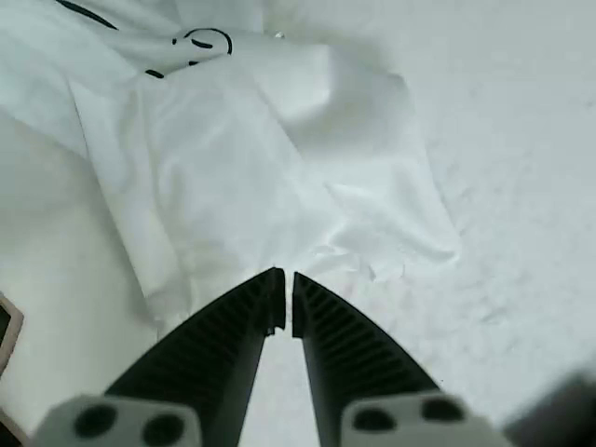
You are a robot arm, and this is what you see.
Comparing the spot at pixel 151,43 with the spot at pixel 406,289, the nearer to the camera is the spot at pixel 151,43.
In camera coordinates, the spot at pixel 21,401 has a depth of 0.258 meters.
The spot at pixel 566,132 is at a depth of 0.260 meters.
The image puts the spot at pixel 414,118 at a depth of 0.247 meters.
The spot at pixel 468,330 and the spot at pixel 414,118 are 0.141 meters apart.
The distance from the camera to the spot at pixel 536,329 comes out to 0.280 meters.
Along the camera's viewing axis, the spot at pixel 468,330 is 0.276 meters out.
